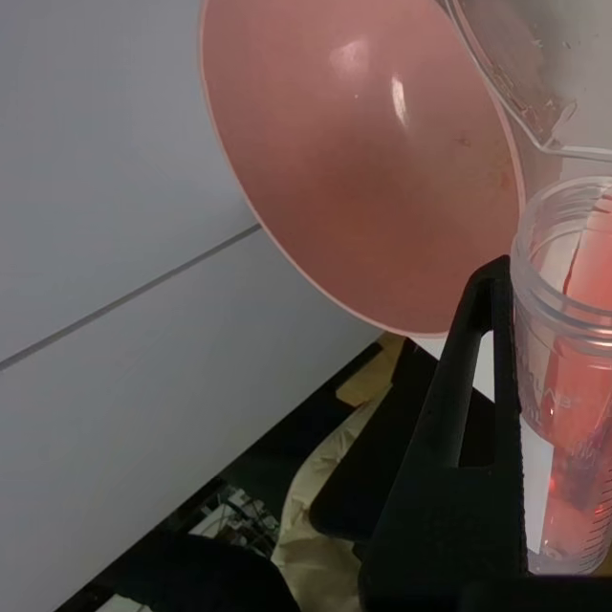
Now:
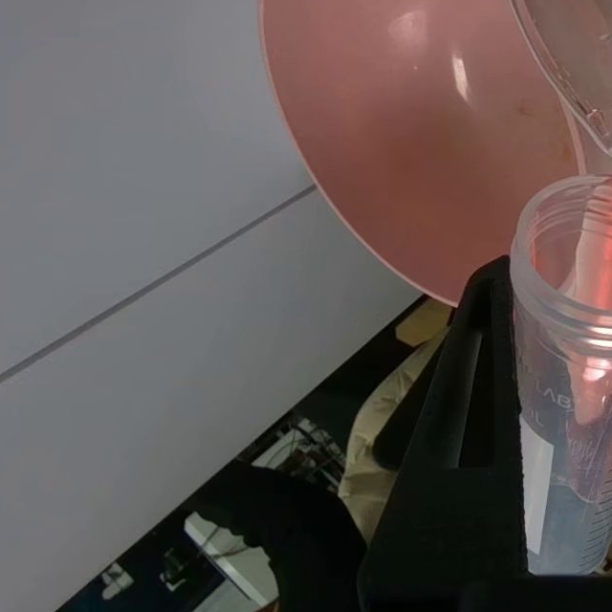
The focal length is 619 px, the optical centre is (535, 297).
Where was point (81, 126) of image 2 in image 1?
[3, 151]
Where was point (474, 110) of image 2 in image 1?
[414, 142]
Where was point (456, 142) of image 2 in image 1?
[397, 173]
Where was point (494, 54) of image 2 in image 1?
[435, 86]
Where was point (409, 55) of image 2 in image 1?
[350, 85]
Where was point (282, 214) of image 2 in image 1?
[218, 255]
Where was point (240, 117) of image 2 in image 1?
[177, 151]
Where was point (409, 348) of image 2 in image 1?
[350, 408]
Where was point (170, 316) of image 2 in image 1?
[92, 361]
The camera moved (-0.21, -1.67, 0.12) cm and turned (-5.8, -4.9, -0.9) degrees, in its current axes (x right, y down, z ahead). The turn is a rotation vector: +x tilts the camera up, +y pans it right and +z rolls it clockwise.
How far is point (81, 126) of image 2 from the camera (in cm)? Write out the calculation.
In image 1: (3, 151)
Lens distortion: too large to triangulate
Depth by eye ≈ 26.4 cm
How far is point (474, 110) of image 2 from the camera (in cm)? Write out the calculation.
In image 1: (414, 142)
Lens distortion: small
Corrected for the turn = (414, 142) rotated by (5.8, 4.9, 0.9) degrees = (468, 74)
Disparity in y = 74 - 110 = -36 px
Pixels from centre = 74 - 297 = -223 px
Depth = (focal length * move down - pixels from centre * move ahead) / disparity = (619 * (-1.67) - (-223) * 0.12) / (-36) = (-1033.73 - (-26.76)) / (-36) = -1006.97 / (-36) = 28.0 cm
